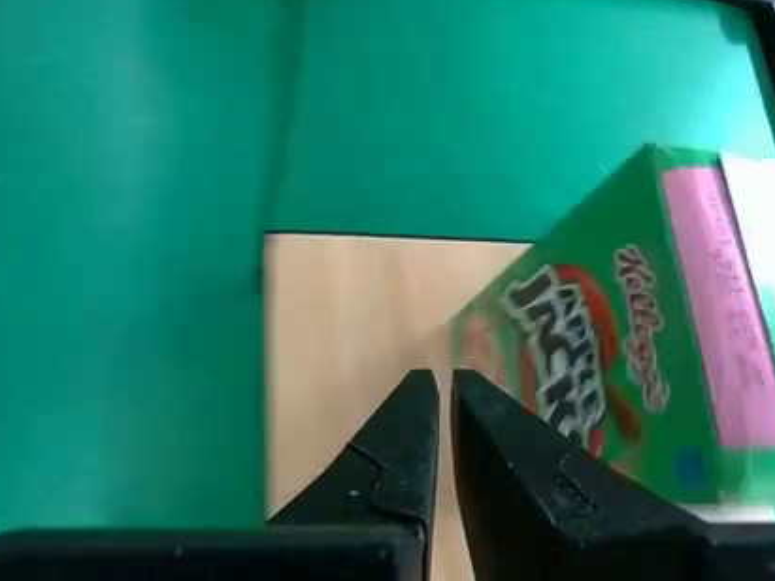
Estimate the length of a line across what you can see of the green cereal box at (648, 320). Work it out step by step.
True size ≈ 6.8 cm
Edge pixels: (605, 185), (708, 502)
Size in the image = sqrt((708 - 605)^2 + (502 - 185)^2) = 333 px
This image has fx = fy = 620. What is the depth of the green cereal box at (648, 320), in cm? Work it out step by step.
Distance = focal length * true size / size in the image = 620 * 6.8 / 333 = 12.7 cm
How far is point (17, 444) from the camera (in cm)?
21.9
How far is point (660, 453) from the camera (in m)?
0.116
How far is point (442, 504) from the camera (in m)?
0.207
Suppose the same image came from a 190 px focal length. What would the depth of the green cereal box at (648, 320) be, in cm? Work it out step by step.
Distance = focal length * true size / size in the image = 190 * 6.8 / 333 = 3.9 cm
